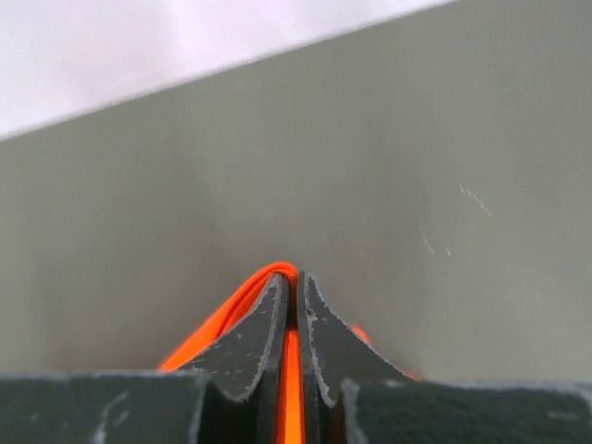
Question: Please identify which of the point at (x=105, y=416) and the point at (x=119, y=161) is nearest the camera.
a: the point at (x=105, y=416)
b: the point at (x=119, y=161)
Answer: a

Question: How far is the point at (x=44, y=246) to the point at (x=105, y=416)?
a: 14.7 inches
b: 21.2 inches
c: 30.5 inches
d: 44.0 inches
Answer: a

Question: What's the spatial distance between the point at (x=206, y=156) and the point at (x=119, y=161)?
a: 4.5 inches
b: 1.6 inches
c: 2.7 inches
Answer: c

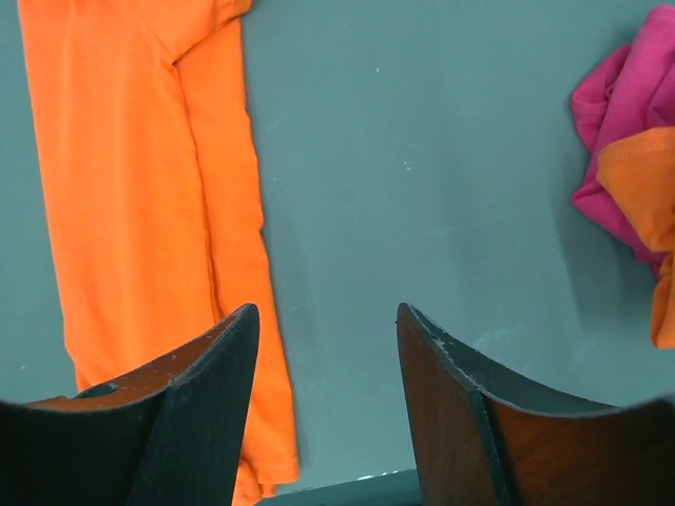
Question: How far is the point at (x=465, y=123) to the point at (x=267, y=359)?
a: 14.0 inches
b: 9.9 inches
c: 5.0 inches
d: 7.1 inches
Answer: b

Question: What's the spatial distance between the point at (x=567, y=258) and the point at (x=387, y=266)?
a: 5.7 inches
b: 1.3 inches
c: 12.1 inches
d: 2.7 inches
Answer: a

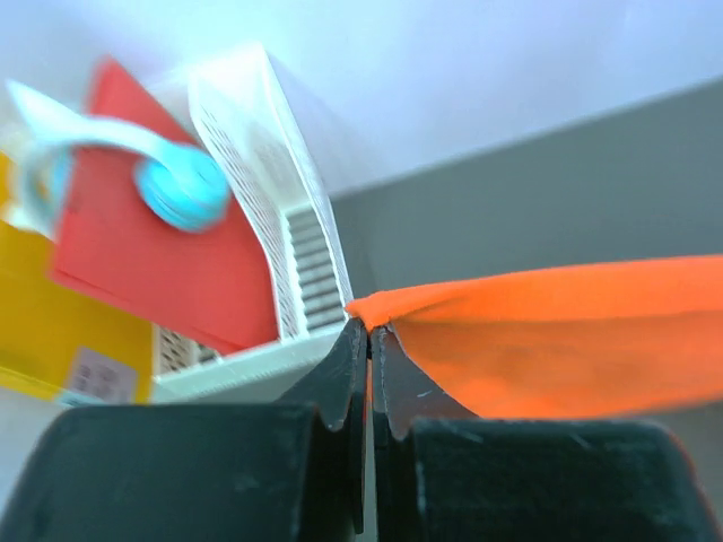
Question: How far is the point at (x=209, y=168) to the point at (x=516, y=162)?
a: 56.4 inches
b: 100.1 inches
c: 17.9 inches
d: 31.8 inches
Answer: c

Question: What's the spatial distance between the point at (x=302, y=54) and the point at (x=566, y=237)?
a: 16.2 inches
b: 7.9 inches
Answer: a

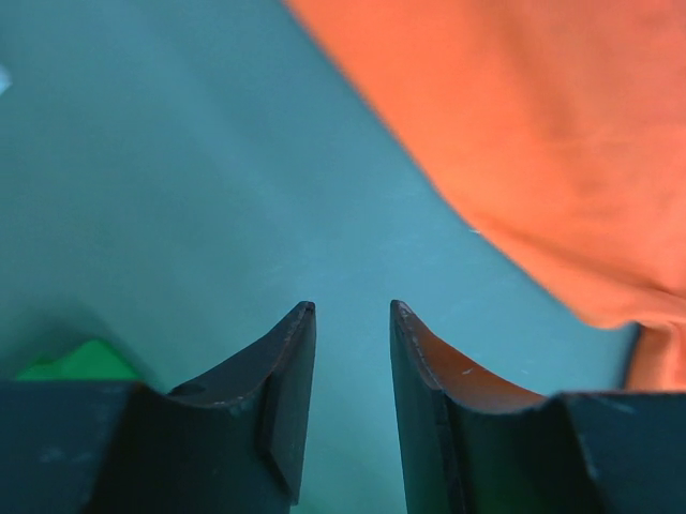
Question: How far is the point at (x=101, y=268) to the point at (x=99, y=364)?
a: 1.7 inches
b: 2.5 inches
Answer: b

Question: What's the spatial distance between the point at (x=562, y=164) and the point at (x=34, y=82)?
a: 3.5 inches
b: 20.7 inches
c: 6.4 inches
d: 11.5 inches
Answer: d

